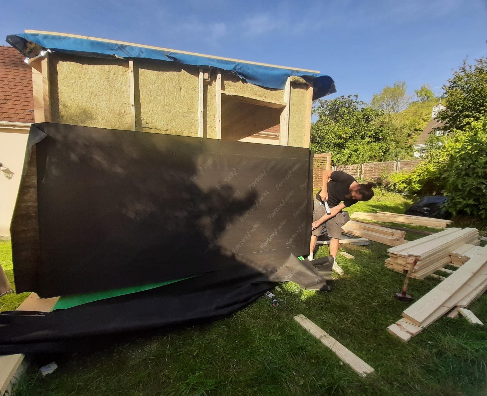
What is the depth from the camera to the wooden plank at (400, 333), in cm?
216.8
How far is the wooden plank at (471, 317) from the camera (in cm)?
235.2
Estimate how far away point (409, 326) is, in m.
2.178
